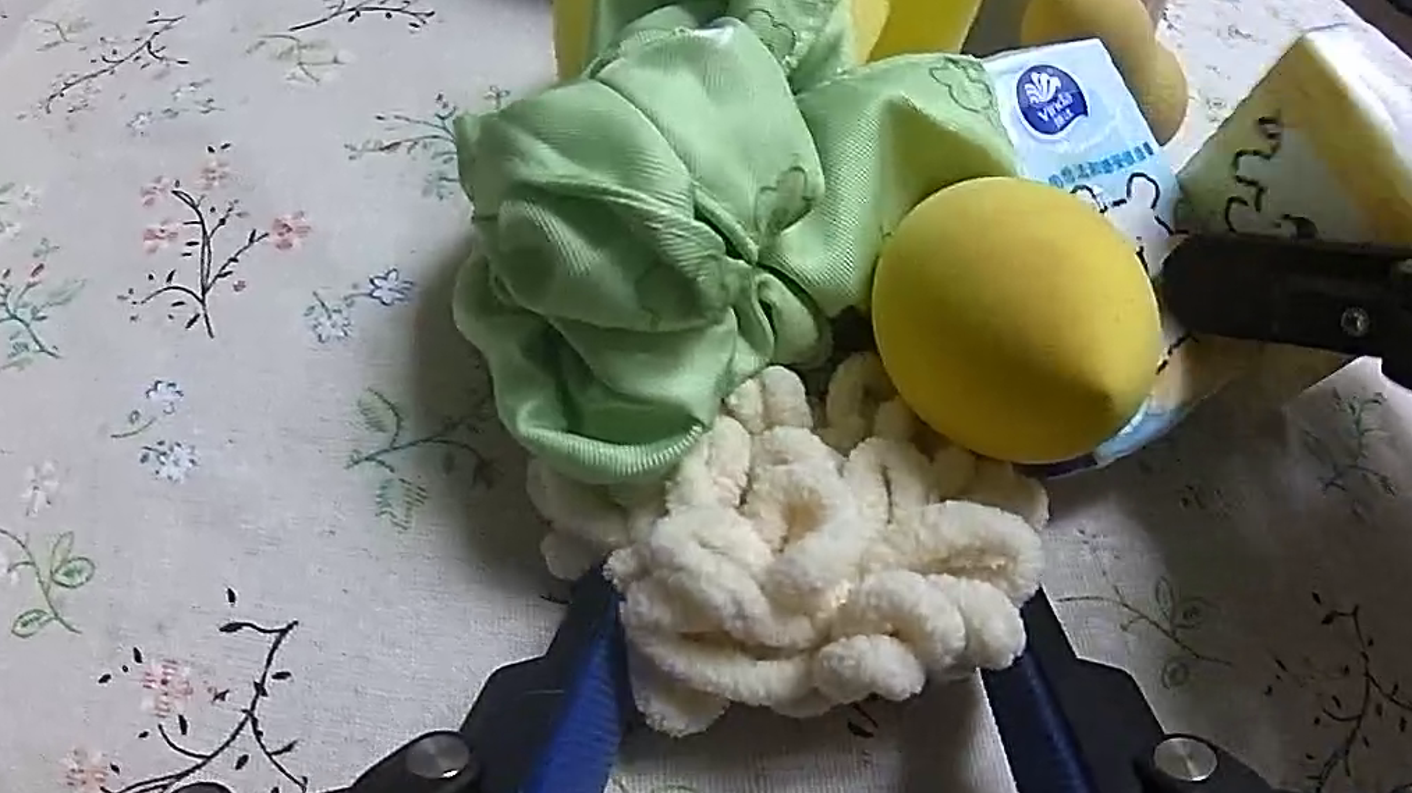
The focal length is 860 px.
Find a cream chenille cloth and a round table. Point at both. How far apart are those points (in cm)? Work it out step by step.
Cream chenille cloth: pixel (813, 571), depth ~ 9.9 cm
Round table: pixel (117, 153), depth ~ 16.7 cm
Offset across the image ~ 20.0 cm
Depth offset = 16.7 - 9.9 = 6.8 cm
Total distance = sqrt(offset across the image**2 + depth offset**2) = sqrt(20.0**2 + 6.8**2) = 21.1 cm
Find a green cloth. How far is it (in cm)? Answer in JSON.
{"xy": [646, 265], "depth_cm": 10.2}
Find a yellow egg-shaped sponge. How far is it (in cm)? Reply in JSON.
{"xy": [1008, 334], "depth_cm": 10.3}
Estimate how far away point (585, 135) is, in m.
0.101
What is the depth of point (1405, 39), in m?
1.854
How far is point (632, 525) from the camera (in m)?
0.110
